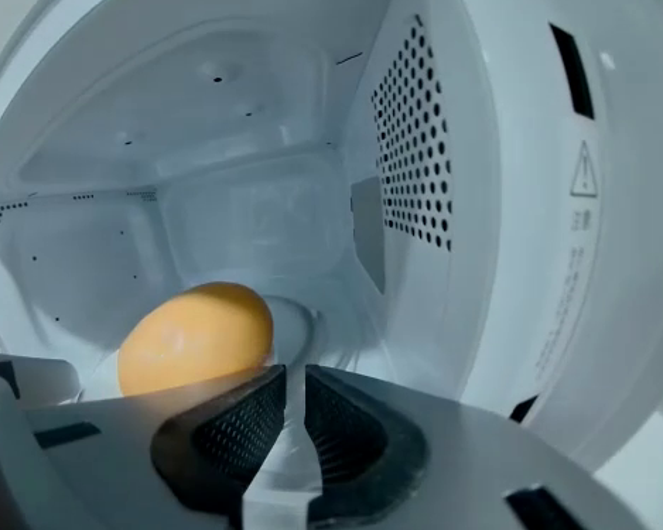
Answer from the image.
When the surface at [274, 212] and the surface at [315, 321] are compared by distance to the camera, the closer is the surface at [315, 321].
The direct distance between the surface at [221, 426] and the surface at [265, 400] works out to 3cm.
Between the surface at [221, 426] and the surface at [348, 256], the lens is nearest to the surface at [221, 426].
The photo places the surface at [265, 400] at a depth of 8cm.
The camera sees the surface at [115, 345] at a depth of 15cm.
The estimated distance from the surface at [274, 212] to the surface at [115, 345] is 26cm.
